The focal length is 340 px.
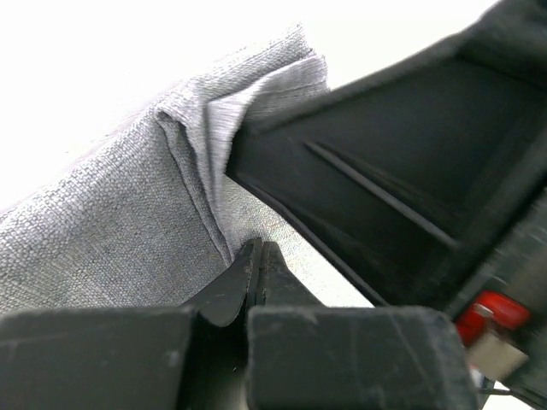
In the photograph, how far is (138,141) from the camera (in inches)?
4.11

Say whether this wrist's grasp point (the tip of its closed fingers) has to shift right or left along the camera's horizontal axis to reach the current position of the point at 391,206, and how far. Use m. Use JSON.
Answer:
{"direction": "right", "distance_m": 0.035}

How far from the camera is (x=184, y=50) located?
110mm

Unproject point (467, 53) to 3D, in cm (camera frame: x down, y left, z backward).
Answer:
(-3.1, -3.7, -6.4)

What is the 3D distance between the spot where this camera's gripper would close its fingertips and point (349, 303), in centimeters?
8.3

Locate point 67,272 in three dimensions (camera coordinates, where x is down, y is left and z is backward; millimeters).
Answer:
(19, 64, -102)

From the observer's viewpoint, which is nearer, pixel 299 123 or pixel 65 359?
pixel 65 359

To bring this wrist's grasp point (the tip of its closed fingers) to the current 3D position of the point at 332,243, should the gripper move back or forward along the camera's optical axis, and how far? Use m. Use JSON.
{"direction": "back", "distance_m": 0.054}

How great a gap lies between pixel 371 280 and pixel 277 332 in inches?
2.50

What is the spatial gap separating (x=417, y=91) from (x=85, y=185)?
0.093m

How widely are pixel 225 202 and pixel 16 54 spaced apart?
2.94 inches

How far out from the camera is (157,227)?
119 mm

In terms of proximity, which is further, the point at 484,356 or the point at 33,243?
the point at 33,243

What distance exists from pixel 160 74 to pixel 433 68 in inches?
3.18

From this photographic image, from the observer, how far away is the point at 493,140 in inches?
2.73

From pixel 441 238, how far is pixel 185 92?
0.284 feet

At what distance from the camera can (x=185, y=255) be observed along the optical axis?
130 mm

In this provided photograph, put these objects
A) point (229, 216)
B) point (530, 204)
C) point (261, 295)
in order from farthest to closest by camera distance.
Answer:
1. point (229, 216)
2. point (261, 295)
3. point (530, 204)

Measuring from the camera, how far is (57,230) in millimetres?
96

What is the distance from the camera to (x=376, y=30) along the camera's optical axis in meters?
0.171

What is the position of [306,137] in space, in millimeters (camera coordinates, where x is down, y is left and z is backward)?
(-20, -9, -94)

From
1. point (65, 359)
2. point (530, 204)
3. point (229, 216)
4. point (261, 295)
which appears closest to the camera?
point (65, 359)

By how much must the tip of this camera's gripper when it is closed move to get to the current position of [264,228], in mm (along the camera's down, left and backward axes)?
(-8, -1, 3)

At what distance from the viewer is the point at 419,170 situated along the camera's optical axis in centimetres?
7.9

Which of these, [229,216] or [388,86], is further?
[229,216]

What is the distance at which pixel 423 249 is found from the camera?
8.2 cm

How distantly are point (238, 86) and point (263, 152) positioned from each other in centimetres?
3.2
